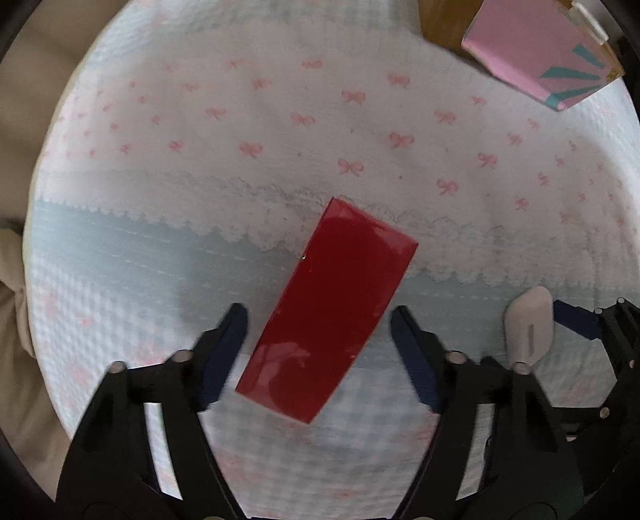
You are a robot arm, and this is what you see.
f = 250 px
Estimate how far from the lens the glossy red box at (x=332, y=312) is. 0.103 m
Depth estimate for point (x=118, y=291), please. 0.129 m
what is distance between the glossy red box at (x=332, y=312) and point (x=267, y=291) 0.037 m
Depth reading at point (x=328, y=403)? 0.117 m
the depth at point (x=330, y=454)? 0.115 m
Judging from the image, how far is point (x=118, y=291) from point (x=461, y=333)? 0.221 m
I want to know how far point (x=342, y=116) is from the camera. 0.120 m
